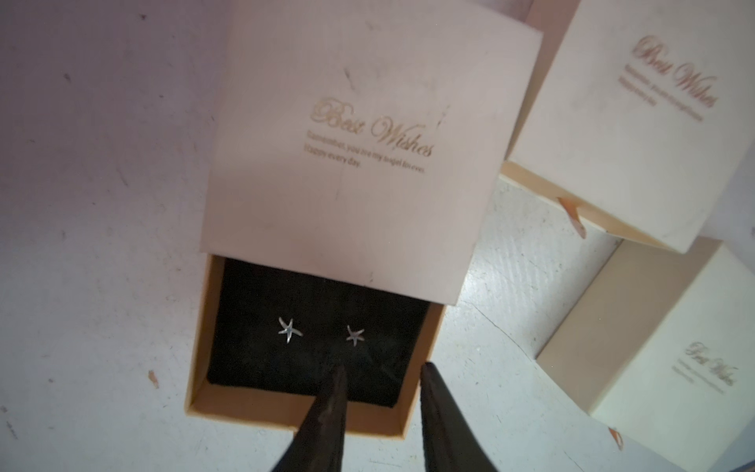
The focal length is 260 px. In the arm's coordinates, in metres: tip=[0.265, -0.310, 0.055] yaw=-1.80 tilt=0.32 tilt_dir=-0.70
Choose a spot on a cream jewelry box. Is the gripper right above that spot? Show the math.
Cream jewelry box: pixel (368, 135)
Going straight down, the gripper lands at: (371, 341)
Error right in the image ≈ -0.003 m
Error up in the image ≈ 0.080 m
Image right, in the arm's axes = (cos(yaw), sin(yaw)) = (cos(-1.80), sin(-1.80)) = (-0.227, -0.974)
Image up, in the arm's axes = (-sin(yaw), cos(yaw)) = (0.974, -0.227)
Move = error right × image right + error up × image up = -0.003 × (-0.227, -0.974) + 0.080 × (0.974, -0.227) = (0.079, -0.015) m
New position = tip + move = (0.265, -0.310) + (0.079, -0.015) = (0.344, -0.325) m
Length of the move = √(0.079² + (-0.015)²) = 0.080 m
Lined up (within 0.02 m)? 0.080 ≥ 0.02, so no
